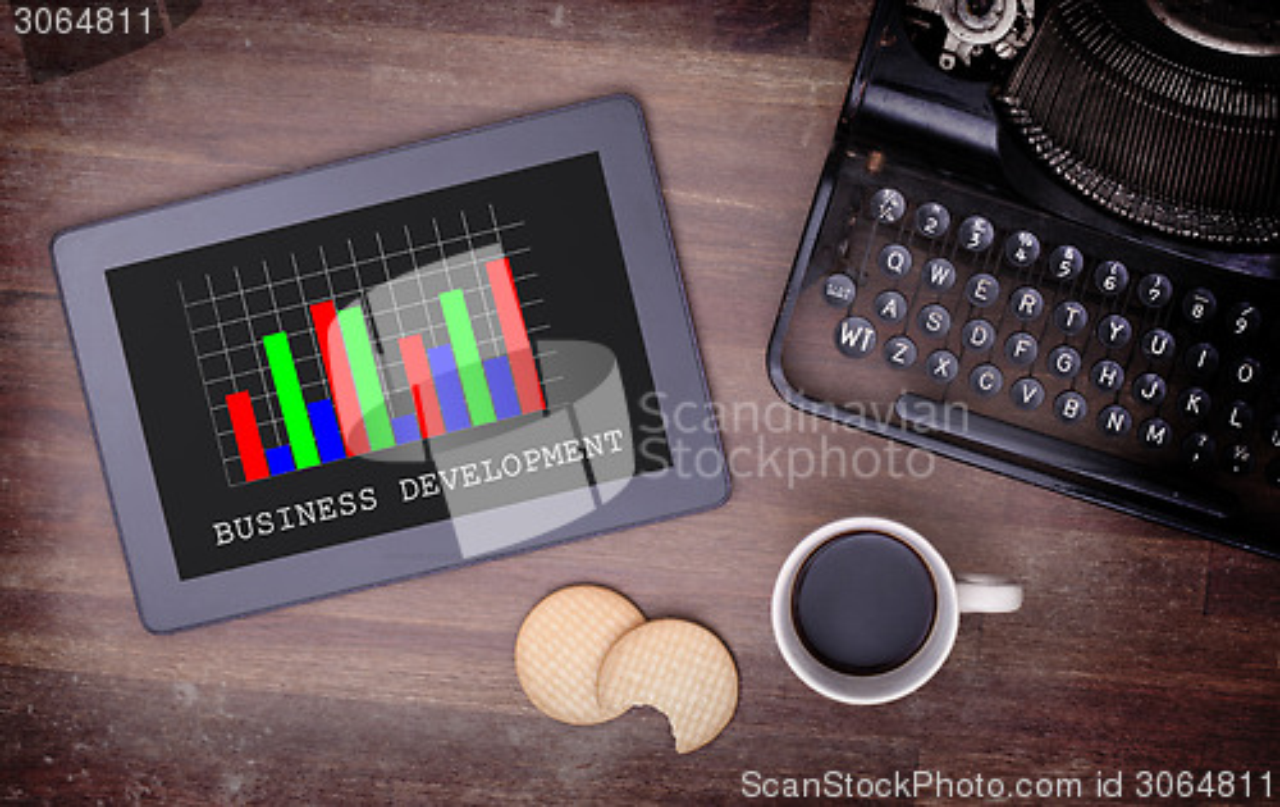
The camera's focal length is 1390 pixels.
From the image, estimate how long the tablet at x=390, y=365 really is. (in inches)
About 10.1 in
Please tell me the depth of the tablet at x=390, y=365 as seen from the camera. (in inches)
About 23.5 in
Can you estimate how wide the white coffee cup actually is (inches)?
About 2.9 in
